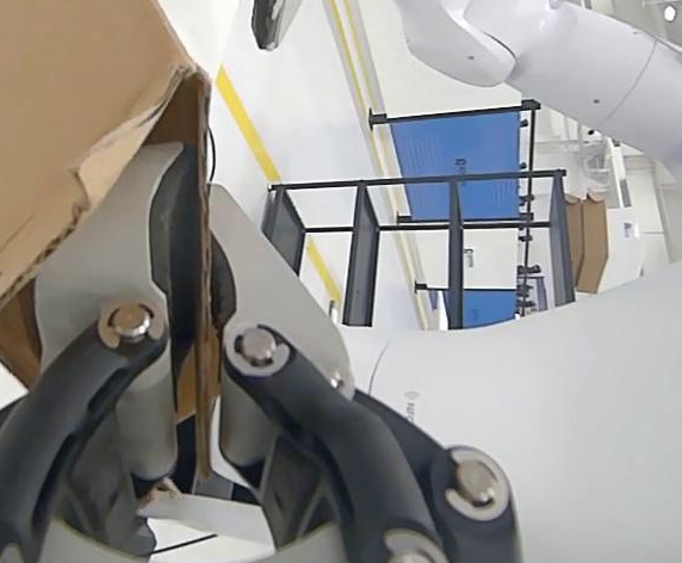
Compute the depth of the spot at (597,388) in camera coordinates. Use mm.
464 millimeters.
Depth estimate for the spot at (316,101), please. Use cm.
316.1 centimeters.
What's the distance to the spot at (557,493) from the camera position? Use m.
0.462 meters.
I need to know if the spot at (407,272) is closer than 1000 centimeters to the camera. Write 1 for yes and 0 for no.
1
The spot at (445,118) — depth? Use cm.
390.6 centimeters.
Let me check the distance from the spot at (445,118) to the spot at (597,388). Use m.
3.664 meters.
